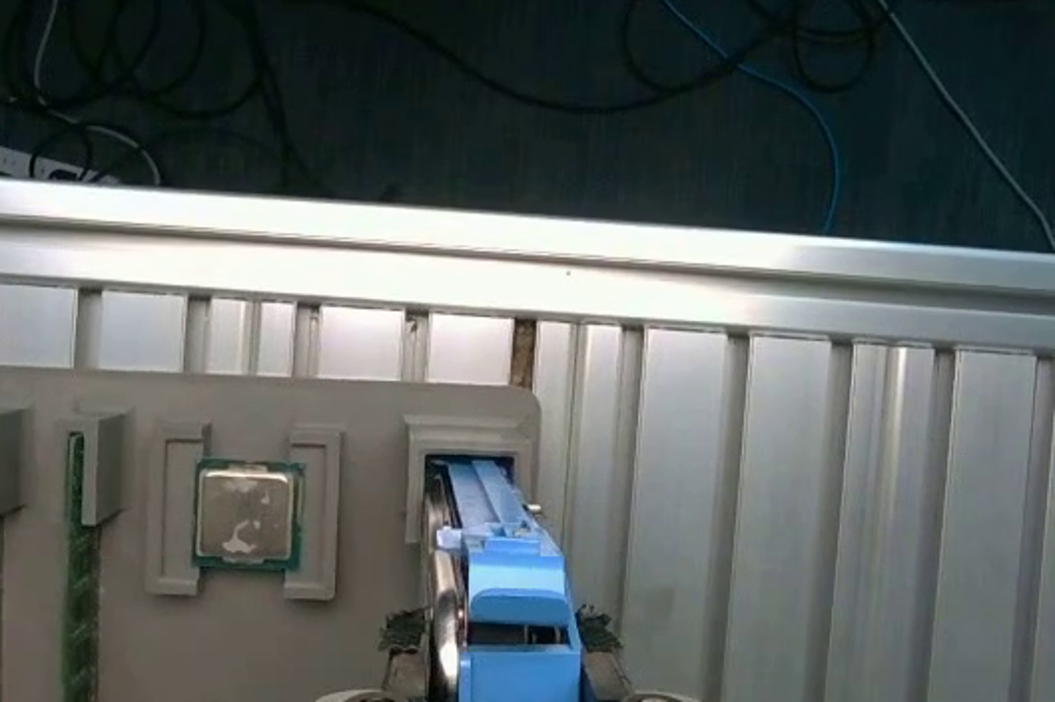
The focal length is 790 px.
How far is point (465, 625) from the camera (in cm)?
13.6
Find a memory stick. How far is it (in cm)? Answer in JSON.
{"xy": [78, 613], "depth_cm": 26.1}
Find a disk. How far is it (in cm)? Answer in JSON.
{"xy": [495, 531], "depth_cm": 16.1}
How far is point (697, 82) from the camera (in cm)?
111.1
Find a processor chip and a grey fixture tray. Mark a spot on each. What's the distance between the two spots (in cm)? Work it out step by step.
Processor chip: pixel (246, 515), depth ≈ 26.7 cm
Grey fixture tray: pixel (357, 655), depth ≈ 28.0 cm
Difference across the image ≈ 6.4 cm
Depth difference = 28.0 - 26.7 = 1.3 cm
Straight-line distance = sqrt(difference across the image^2 + depth difference^2) = sqrt(6.4^2 + 1.3^2) = 6.5 cm
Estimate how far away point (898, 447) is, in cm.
29.4
